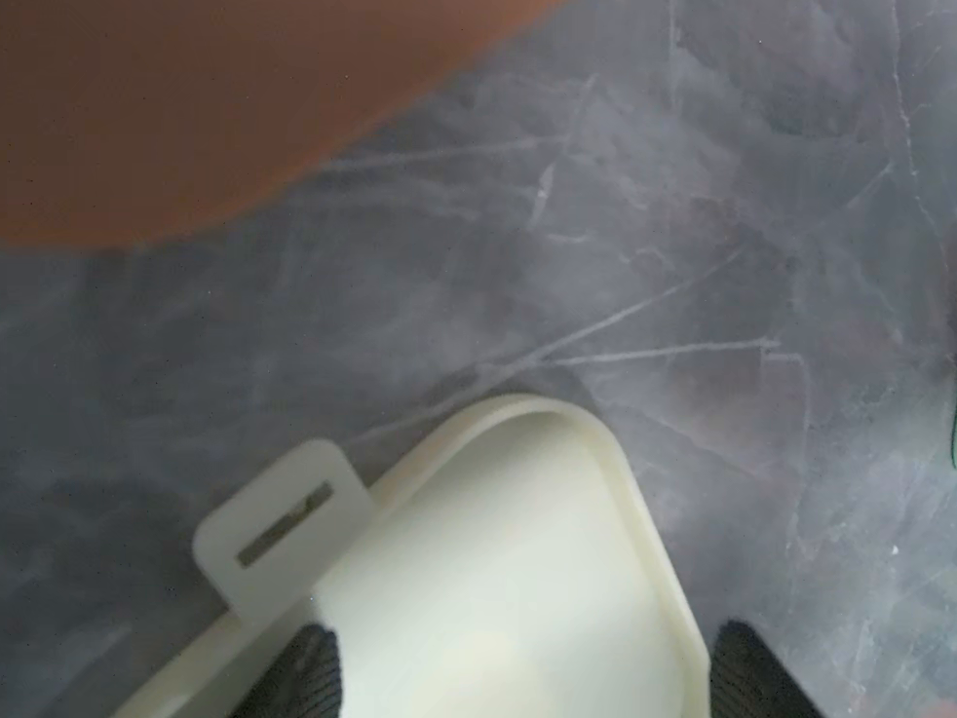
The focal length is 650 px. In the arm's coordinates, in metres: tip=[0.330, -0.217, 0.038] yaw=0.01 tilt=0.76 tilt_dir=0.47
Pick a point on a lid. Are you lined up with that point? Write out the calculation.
Lid: pixel (495, 510)
Going straight down, the gripper lands at: (449, 582)
Offset right in the picture ≈ 0.009 m
Offset up in the picture ≈ 0.010 m
Picture right, in the arm's axes = (cos(yaw), sin(yaw)) = (cos(0.01), sin(0.01)) = (1.000, 0.010)
Picture up, in the arm's axes = (-sin(yaw), cos(yaw)) = (-0.010, 1.000)
Move = offset right × picture right + offset up × picture up = 0.009 × (1.000, 0.010) + 0.010 × (-0.010, 1.000) = (0.009, 0.010) m
New position = tip + move = (0.330, -0.217) + (0.009, 0.010) = (0.339, -0.207) m
Length of the move = √(0.009² + 0.010²) = 0.013 m
Lined up (within 0.02 m)? 0.013 < 0.02, so yes
